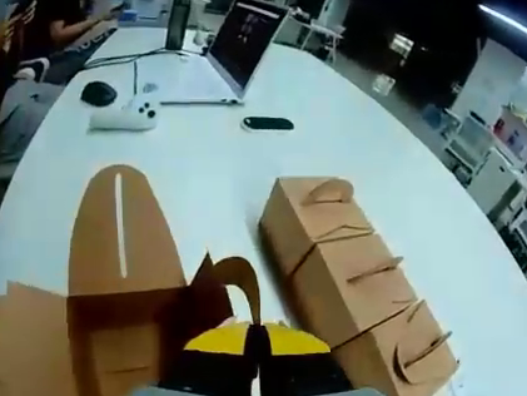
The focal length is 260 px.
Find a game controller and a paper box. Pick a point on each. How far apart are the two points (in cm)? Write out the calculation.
Game controller: at (138, 115), depth ~ 41.7 cm
Paper box: at (309, 211), depth ~ 27.7 cm
Difference across the image ~ 30.9 cm
Depth difference = 41.7 - 27.7 = 14.0 cm
Total distance = sqrt(difference across the image**2 + depth difference**2) = sqrt(30.9**2 + 14.0**2) = 33.9 cm
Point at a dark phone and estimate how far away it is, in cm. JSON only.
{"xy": [257, 123], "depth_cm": 53.7}
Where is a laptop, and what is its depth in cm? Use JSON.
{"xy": [218, 78], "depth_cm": 67.5}
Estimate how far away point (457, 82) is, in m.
3.05
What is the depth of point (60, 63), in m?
0.90
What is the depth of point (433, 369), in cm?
16.5
